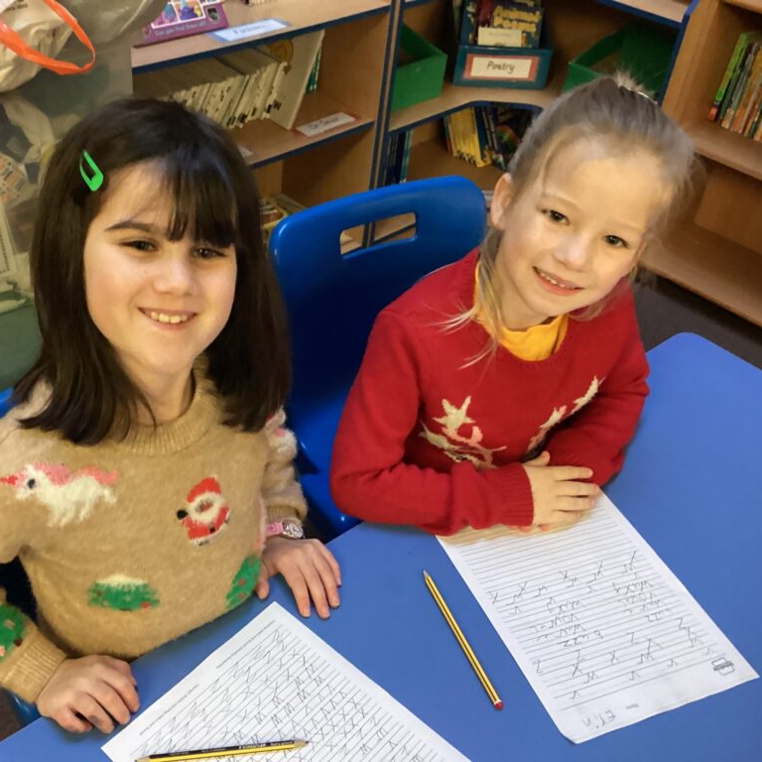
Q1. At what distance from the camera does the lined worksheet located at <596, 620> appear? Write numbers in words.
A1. One hundred six centimetres.

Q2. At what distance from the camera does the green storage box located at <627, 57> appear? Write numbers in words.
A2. Two hundred fifty-one centimetres.

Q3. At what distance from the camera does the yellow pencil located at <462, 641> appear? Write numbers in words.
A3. One hundred two centimetres.

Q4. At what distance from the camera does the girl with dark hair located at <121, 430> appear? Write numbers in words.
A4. Ninety-nine centimetres.

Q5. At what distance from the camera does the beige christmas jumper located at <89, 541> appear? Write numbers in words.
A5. One hundred centimetres.

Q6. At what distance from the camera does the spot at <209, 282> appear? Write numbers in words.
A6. Ninety-five centimetres.

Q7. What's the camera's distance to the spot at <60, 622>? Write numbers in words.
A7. One hundred six centimetres.

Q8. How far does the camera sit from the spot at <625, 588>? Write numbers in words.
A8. One hundred nine centimetres.

